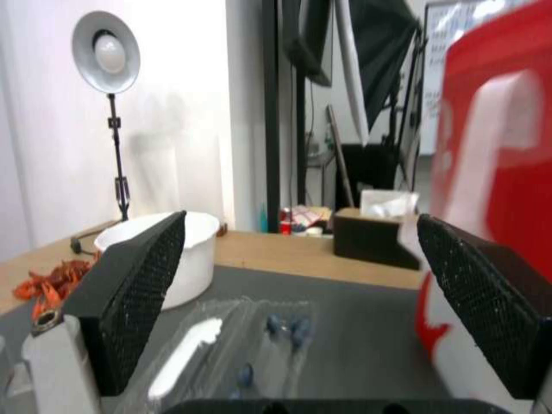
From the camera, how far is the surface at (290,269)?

632 mm

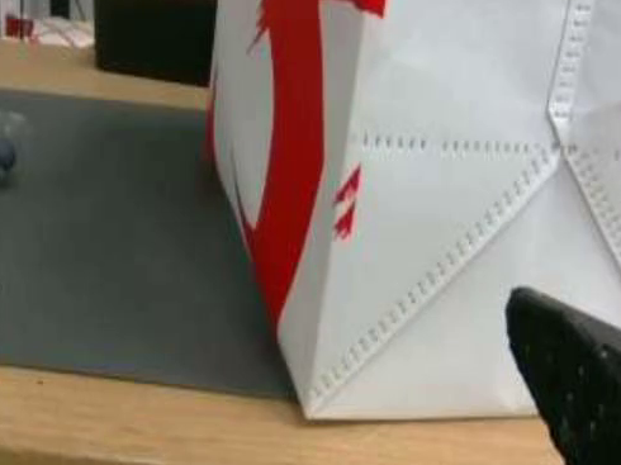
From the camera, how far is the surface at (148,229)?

399 mm

